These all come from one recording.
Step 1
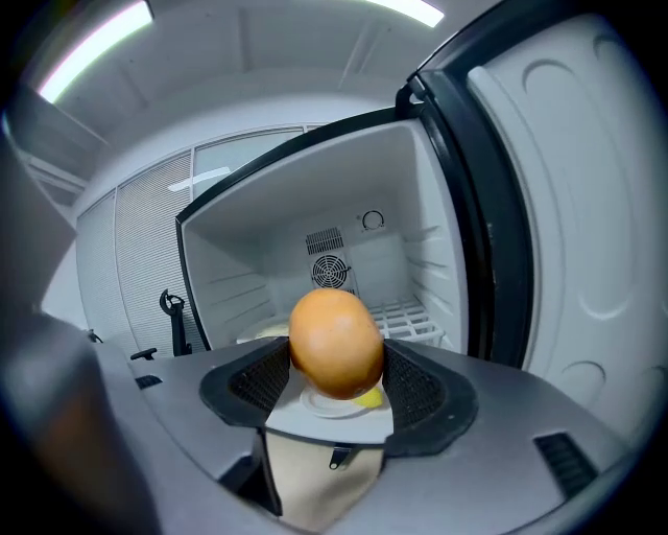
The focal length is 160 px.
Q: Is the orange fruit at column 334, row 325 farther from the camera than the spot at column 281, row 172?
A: no
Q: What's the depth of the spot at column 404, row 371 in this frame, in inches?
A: 2.4 in
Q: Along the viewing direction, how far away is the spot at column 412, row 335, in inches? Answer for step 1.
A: 7.1 in
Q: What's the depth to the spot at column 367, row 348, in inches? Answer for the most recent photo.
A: 3.0 in
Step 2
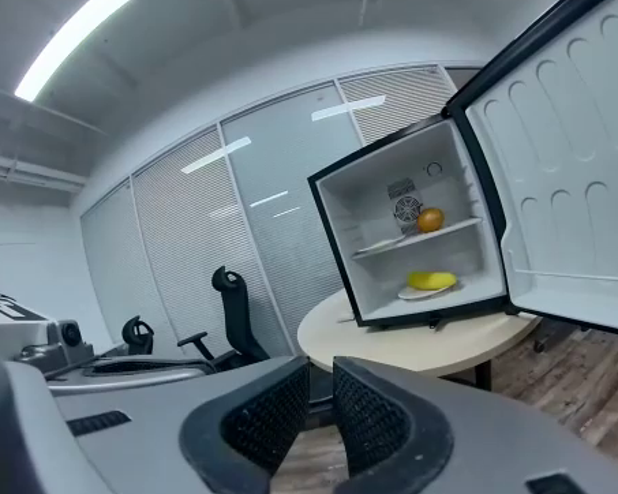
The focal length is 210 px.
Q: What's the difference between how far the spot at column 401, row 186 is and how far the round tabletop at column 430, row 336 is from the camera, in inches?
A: 8.2 in
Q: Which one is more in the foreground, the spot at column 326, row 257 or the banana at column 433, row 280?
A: the banana at column 433, row 280
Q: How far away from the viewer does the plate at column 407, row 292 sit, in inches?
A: 21.6 in
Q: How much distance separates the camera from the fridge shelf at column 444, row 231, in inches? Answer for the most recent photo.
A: 17.1 in
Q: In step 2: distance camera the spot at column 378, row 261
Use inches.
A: 26.7 in
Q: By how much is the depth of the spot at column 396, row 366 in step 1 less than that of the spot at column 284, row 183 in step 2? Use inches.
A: 60.0 in
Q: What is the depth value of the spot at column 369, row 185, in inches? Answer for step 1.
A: 9.6 in
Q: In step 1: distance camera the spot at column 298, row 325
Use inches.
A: 3.4 in
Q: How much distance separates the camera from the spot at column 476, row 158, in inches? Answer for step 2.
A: 11.9 in
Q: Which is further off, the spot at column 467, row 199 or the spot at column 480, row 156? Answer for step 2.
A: the spot at column 467, row 199
